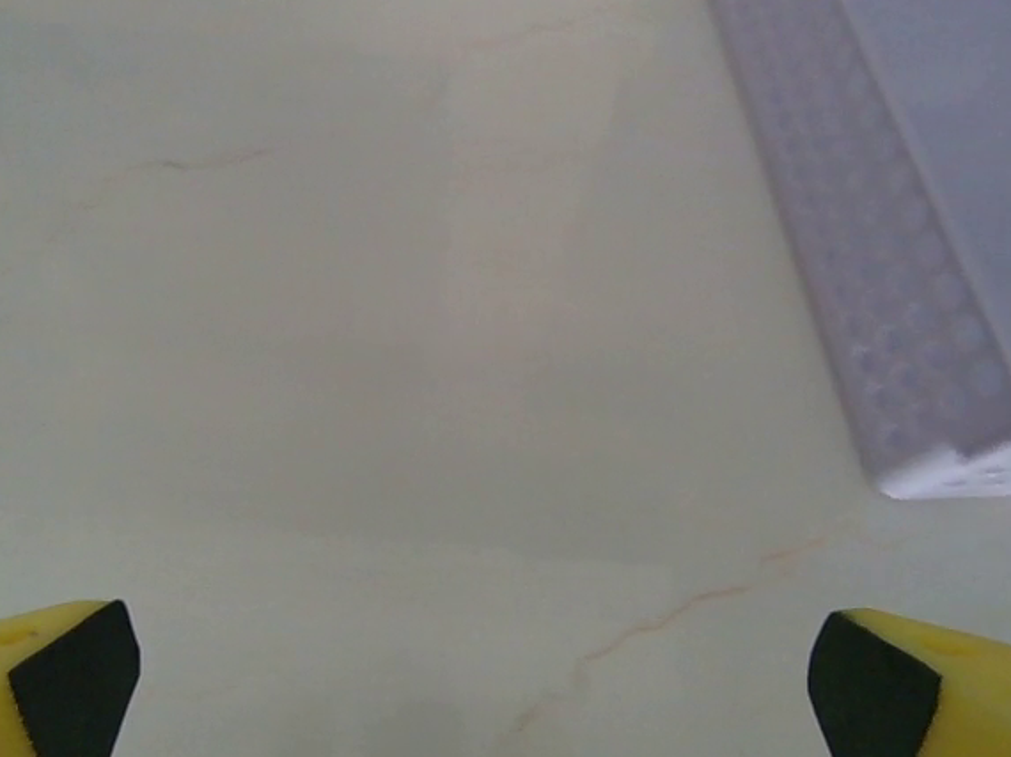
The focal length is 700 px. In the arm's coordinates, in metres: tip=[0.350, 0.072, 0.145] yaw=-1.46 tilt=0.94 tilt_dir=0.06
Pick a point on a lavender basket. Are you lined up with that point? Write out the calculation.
Lavender basket: at (893, 286)
Going straight down, the gripper lands at: (437, 697)
Error right in the picture ≈ 0.146 m
Error up in the picture ≈ 0.124 m
Picture right, in the arm's axes = (cos(yaw), sin(yaw)) = (cos(-1.46), sin(-1.46)) = (0.111, -0.994)
Picture up, in the arm's axes = (-sin(yaw), cos(yaw)) = (0.994, 0.111)
Move = error right * picture right + error up * picture up = 0.146 * (0.111, -0.994) + 0.124 * (0.994, 0.111) = (0.139, -0.131) m
Goal = tip + move = (0.350, 0.072) + (0.139, -0.131) = (0.489, -0.059) m
Length of the move = sqrt(0.139^2 + (-0.131)^2) = 0.191 m
Lined up (within 0.02 m)? 0.191 >= 0.02, so no
